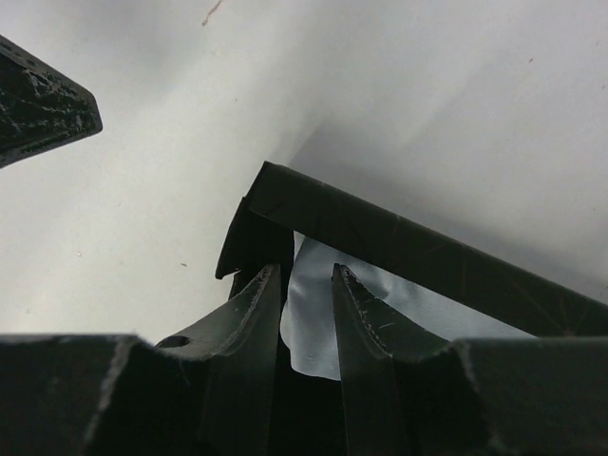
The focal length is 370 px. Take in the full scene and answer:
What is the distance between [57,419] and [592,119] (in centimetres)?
18.0

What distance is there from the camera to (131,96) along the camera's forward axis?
18.6cm

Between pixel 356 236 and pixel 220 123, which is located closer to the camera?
pixel 356 236

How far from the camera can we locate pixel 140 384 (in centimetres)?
3.6

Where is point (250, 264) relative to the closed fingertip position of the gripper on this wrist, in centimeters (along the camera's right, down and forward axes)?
(-2.5, -0.1, 1.9)

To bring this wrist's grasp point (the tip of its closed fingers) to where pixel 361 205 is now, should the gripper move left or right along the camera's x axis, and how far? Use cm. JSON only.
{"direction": "right", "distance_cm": 2.1}

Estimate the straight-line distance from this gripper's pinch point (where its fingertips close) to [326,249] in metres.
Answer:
0.015

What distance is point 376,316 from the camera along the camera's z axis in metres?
0.091

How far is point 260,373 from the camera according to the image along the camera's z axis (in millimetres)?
92

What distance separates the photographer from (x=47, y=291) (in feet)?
0.667

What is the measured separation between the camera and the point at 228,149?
6.93 inches

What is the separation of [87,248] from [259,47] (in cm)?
13.6

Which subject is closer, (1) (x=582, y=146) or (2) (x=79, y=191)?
(1) (x=582, y=146)

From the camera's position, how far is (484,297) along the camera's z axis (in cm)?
12.6

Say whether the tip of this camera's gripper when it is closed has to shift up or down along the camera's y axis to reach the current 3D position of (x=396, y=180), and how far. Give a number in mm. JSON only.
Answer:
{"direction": "up", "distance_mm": 38}

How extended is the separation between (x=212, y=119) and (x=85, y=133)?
7.1cm

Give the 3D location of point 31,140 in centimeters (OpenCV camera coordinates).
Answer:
(-7.5, -2.4, 10.0)

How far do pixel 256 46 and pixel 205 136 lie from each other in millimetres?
48

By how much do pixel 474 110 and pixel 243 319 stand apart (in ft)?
0.410

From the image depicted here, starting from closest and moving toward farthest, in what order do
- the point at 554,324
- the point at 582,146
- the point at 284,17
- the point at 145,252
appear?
the point at 554,324 → the point at 582,146 → the point at 284,17 → the point at 145,252

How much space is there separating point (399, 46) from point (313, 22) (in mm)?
40

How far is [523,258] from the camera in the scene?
14.9cm

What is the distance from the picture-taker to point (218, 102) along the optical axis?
176mm

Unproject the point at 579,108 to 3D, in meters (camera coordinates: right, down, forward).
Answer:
(0.104, -0.047, 0.142)

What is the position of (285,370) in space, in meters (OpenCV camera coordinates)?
(-0.011, 0.065, 0.172)

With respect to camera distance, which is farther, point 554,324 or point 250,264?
point 250,264

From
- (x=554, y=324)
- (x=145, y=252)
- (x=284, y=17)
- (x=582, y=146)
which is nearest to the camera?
(x=554, y=324)
